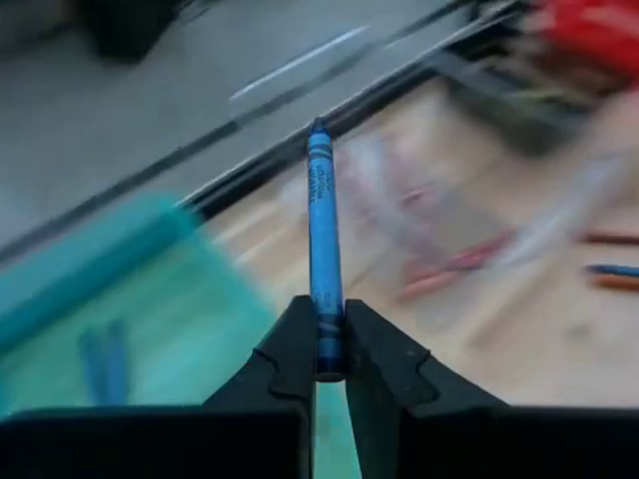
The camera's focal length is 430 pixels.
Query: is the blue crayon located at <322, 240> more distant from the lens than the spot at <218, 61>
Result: no
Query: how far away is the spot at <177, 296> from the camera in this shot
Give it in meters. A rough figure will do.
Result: 0.35 m
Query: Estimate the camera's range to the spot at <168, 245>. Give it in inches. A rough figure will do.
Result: 14 in
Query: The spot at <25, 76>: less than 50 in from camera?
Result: no
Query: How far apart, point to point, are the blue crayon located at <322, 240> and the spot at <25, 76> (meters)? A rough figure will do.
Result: 2.70 m
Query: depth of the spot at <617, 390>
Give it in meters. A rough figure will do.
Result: 0.29 m
